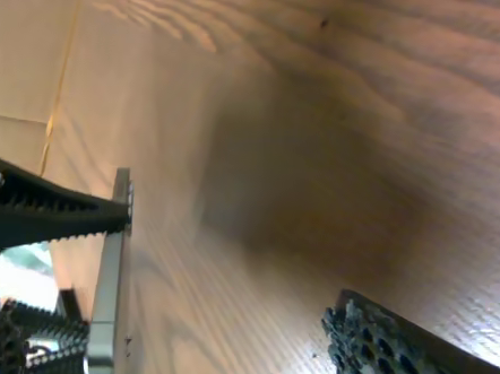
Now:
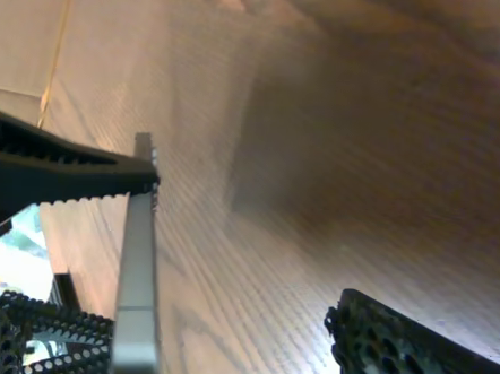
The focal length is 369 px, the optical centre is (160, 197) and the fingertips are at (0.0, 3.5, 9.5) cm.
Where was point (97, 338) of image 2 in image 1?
[82, 338]
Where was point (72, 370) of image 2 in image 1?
[63, 363]
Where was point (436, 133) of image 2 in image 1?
[358, 160]
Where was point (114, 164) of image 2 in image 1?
[96, 208]
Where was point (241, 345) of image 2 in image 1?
[220, 348]
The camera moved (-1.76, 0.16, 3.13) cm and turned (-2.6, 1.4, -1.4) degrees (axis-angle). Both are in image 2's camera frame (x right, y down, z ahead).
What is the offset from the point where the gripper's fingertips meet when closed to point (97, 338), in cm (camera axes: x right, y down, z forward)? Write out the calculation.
Same point in image 1: (82, 338)
Lens distortion: small, but the parallax is too slight for a reliable depth
Depth by eye ≈ 16.1 cm
Right of the camera = (x − centre x) × depth ÷ focal length = (97 − 160) × 16.1 ÷ 369 = -2.7 cm
Down from the camera = (y − centre y) × depth ÷ focal length = (338 − 197) × 16.1 ÷ 369 = 6.2 cm
Offset = (right, down, depth) − fingertips = (-2.7, 6.2, 16.1) − (0.0, 3.5, 9.5) = (-2.7, 2.7, 6.6) cm
If I closed now, would that point be between the fingertips? no
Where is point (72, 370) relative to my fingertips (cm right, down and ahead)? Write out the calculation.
Same point in image 1: (63, 363)
Lens distortion: small
Corrected for the turn = (63, 363) rotated by (2.6, -1.4, 1.4) degrees = (51, 342)
Parallax in y = 342 − 370 = -28 px
Pixels from centre = 342 − 197 = 145 px
Depth = (focal length × move down − pixels from centre × move ahead) ÷ parallax = (369 × 0.16 − 145 × 3.13) ÷ (-28) = (59.04 − 453.85) ÷ (-28) = -394.81 ÷ (-28) = 14.1 cm
Right of the camera = (x − centre x) × depth ÷ focal length = (72 − 160) × 14.1 ÷ 369 = -3.4 cm
Down from the camera = (y − centre y) × depth ÷ focal length = (370 − 197) × 14.1 ÷ 369 = 6.6 cm
Offset = (right, down, depth) − fingertips = (-3.4, 6.6, 14.1) − (0.0, 3.5, 9.5) = (-3.4, 3.1, 4.6) cm
If I closed now, would that point be between the fingertips? no
